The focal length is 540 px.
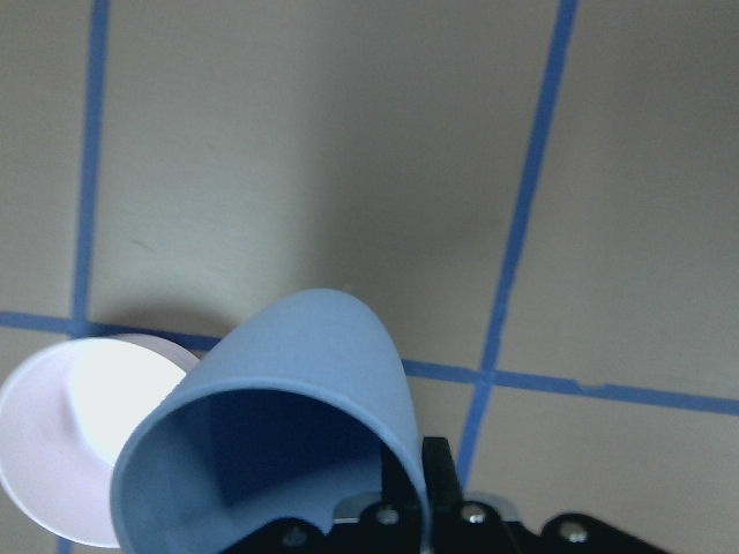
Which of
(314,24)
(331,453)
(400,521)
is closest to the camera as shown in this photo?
(400,521)

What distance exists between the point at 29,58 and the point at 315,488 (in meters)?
0.26

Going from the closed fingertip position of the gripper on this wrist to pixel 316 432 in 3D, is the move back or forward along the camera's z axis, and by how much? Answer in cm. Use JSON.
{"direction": "forward", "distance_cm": 4.7}

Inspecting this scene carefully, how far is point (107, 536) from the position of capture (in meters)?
0.28

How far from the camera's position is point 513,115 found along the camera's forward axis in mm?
279

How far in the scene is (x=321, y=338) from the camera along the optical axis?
159mm

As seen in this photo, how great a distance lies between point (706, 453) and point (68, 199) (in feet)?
1.27

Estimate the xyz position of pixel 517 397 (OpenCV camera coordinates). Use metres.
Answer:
(0.083, 0.068, 0.307)

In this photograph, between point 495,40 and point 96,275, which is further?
point 96,275

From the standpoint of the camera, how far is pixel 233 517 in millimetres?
166

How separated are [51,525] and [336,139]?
0.811ft

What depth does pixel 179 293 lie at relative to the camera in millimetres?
297

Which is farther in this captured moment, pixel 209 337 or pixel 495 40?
pixel 209 337

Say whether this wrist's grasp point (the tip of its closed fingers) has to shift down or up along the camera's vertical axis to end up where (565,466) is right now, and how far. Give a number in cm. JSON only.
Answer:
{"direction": "down", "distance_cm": 5.3}

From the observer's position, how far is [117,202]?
28.8 cm

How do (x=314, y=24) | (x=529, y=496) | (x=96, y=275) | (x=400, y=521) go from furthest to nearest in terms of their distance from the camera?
(x=529, y=496), (x=96, y=275), (x=314, y=24), (x=400, y=521)

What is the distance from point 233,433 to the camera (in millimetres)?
181

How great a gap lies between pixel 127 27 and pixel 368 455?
9.48 inches

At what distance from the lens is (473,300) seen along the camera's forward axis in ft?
0.97

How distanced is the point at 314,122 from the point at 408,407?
0.18 m

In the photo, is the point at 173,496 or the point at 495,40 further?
the point at 495,40

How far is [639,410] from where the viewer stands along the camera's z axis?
1.009 feet

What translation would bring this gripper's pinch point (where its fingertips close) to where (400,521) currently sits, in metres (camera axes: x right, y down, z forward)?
(-0.007, -0.007, -0.048)

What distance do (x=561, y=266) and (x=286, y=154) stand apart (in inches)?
6.31

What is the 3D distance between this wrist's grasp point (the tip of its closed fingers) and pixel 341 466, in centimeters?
4.2

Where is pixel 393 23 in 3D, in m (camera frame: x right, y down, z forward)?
(0.010, -0.129, 0.270)

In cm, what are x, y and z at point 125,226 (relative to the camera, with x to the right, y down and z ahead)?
(-13.4, -2.8, 29.0)
